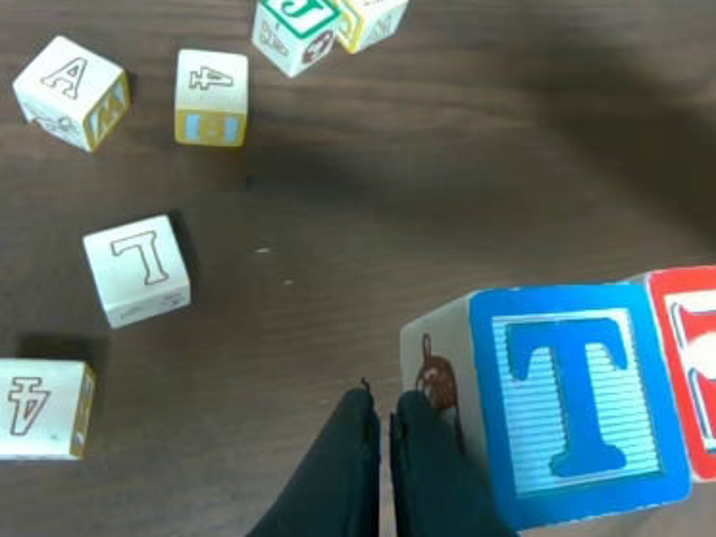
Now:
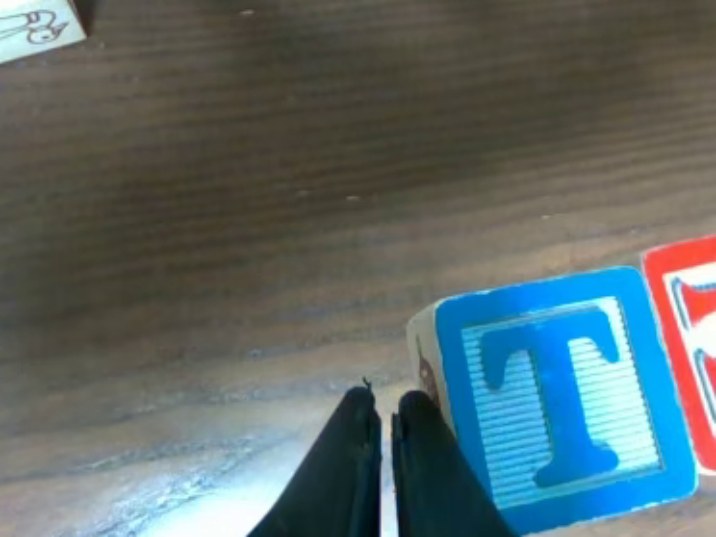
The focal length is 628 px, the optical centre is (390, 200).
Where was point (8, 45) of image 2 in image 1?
[147, 312]
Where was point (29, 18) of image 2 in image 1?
[166, 298]
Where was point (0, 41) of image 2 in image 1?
[145, 311]
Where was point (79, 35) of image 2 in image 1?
[187, 302]
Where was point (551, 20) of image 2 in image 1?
[486, 275]
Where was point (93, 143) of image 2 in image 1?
[191, 371]
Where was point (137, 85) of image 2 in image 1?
[219, 332]
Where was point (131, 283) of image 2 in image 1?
[212, 467]
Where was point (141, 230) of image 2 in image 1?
[219, 429]
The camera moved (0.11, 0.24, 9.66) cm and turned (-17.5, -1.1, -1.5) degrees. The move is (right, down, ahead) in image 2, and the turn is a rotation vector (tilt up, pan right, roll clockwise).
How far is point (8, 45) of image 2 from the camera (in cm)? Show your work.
Same point in image 1: (147, 312)
Lens distortion: small
With the camera's turn undone = (147, 312) rotated by (17.5, 1.1, 1.5) degrees = (162, 112)
Disparity in x = 162 − 8 = 154 px
Pixels from centre = 162 − 390 = -228 px
Depth = (focal length × move right − pixels from centre × move ahead) / disparity = (628 × 0.11 − (-228) × 9.66) / 154 = (69.08 − (-2202.48)) / 154 = 2271.56 / 154 = 14.8 cm
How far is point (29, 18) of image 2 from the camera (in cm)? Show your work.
Same point in image 1: (166, 298)
Lens distortion: small
With the camera's turn undone = (166, 298) rotated by (17.5, 1.1, 1.5) degrees = (179, 99)
Disparity in x = 179 − 29 = 150 px
Pixels from centre = 179 − 390 = -211 px
Depth = (focal length × move right − pixels from centre × move ahead) / disparity = (628 × 0.11 − (-211) × 9.66) / 150 = (69.08 − (-2038.26)) / 150 = 2107.34 / 150 = 14.0 cm
